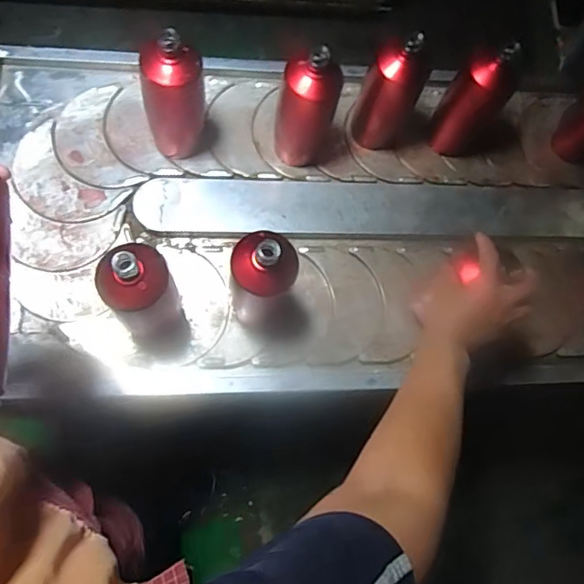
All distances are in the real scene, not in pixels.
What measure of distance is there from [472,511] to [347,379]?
1.037 meters

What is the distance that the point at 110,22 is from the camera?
171.6 centimetres

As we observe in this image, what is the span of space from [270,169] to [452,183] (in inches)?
11.71

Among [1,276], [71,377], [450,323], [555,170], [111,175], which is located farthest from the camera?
[555,170]

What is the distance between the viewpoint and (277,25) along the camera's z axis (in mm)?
1783

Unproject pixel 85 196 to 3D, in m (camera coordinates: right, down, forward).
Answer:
(-0.304, -0.141, 0.771)

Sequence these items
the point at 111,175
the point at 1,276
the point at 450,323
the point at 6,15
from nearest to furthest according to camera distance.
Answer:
1. the point at 1,276
2. the point at 450,323
3. the point at 111,175
4. the point at 6,15

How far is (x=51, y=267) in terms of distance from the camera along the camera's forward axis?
72.9 cm

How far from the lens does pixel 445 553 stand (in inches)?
57.98

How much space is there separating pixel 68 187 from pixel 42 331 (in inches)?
8.52

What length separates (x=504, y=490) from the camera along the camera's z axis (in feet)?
4.892

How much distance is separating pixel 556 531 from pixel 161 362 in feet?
3.882

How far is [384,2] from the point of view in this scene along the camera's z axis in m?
1.689

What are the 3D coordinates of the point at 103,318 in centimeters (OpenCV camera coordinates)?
(-26.4, 3.7, 73.2)

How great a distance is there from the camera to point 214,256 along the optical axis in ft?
2.552

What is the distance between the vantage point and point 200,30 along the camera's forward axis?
1.767 meters

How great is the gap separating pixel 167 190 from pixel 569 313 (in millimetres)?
651

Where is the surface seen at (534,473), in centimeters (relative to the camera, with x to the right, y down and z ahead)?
(67.4, 50.6, 145.4)

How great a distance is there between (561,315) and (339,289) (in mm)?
359

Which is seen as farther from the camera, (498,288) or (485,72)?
(485,72)

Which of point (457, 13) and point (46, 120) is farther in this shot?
point (457, 13)

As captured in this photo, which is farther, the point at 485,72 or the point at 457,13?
the point at 457,13

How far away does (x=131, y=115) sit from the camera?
804mm
